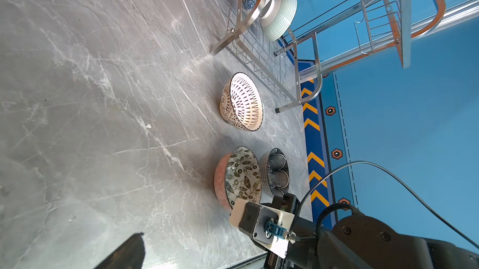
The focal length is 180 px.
In gripper-forward terms, how far away is the lattice bowl at x=241, y=107 from the tips?
33.3 cm
For alignment with the lattice bowl at x=241, y=107, would you move the gripper left or right?
right
